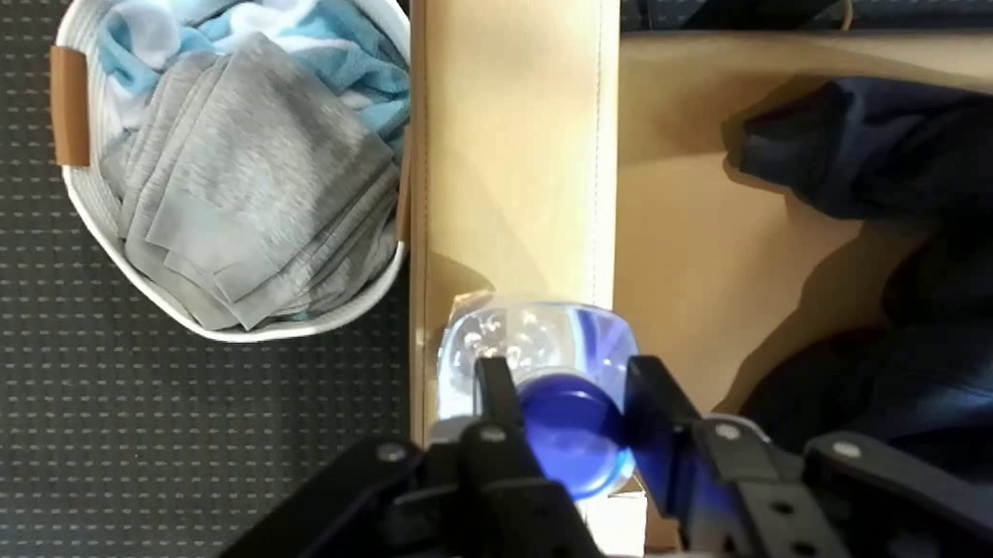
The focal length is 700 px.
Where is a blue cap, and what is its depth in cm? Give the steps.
Pixel: (572, 412)
Opposite edges: (562, 373), (589, 496)
Size in the image = √((589 − 562)² + (496 − 373)²) = 126 px
Actual size ≈ 3.0 cm
Distance = focal length × actual size / size in the image = 700 × 3.0 / 126 = 16.7 cm
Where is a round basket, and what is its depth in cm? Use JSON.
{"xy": [96, 204], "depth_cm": 73.4}
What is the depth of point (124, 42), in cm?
73.1
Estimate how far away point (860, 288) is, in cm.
56.4
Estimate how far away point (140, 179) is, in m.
0.721
